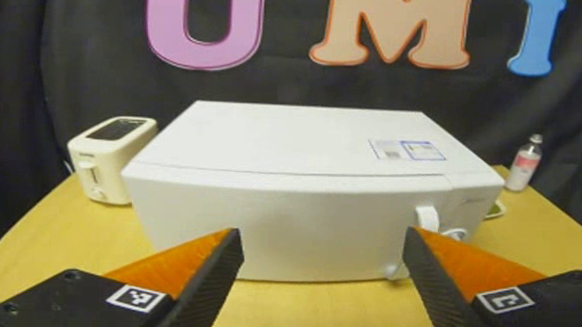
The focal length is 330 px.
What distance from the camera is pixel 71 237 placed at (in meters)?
0.484

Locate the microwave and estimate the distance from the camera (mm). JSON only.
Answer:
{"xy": [315, 190], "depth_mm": 301}

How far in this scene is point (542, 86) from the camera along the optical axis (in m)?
0.605

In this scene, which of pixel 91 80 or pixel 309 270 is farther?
pixel 91 80

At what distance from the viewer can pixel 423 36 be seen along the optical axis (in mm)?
577

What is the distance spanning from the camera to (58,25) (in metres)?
0.587

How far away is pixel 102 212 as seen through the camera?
575 mm

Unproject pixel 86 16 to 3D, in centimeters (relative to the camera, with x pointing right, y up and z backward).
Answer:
(-51.6, 37.2, -59.0)

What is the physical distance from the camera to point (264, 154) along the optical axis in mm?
350

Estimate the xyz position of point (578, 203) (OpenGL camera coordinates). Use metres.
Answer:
(0.969, -0.214, -0.775)

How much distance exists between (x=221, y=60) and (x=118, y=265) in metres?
0.496

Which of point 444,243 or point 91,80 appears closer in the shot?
point 444,243

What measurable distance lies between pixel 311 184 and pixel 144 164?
6.86 inches

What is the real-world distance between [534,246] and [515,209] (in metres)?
0.144

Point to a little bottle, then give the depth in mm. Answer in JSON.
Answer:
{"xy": [525, 162], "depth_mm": 592}

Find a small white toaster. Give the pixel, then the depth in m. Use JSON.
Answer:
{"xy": [109, 155], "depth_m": 0.534}

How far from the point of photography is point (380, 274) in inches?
16.33

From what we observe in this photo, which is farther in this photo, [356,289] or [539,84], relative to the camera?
[539,84]

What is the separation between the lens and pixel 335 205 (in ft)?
1.028

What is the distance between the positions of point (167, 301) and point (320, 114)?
1.399 ft
